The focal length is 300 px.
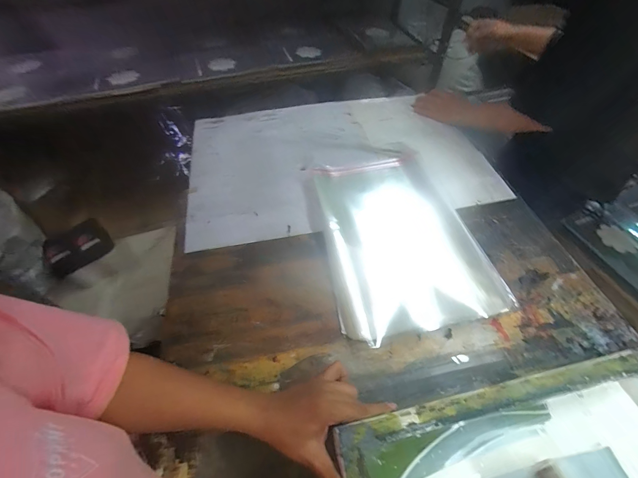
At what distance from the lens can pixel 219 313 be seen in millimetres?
504

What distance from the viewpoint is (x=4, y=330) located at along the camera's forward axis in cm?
23.9

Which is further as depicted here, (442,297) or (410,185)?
(410,185)

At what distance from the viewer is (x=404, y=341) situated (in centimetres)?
47.2

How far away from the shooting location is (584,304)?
1.678ft

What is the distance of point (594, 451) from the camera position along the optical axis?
37.9 centimetres

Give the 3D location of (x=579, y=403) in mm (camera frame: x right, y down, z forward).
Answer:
(358, 226, 409)

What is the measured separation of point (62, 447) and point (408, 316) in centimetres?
42.0

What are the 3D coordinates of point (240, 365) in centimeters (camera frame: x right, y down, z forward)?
(-11.9, 19.2, 45.2)

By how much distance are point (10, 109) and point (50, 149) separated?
0.654ft

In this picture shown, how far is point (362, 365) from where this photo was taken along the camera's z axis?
1.490 feet

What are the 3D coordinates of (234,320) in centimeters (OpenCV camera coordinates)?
(-14.1, 13.6, 49.6)

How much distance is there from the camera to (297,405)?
0.363m

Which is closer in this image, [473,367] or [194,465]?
[194,465]

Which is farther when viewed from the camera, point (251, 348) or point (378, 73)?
point (378, 73)

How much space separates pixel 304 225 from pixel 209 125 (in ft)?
1.535

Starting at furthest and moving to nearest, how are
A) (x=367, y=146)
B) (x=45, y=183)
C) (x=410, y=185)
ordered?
1. (x=45, y=183)
2. (x=367, y=146)
3. (x=410, y=185)

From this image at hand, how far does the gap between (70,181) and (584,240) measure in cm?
214.6

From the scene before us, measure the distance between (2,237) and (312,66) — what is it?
1414mm

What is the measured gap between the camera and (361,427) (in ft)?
1.136

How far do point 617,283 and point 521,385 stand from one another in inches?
35.74

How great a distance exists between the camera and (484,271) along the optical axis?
521 millimetres

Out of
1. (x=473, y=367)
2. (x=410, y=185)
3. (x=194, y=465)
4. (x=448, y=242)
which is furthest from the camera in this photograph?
(x=410, y=185)
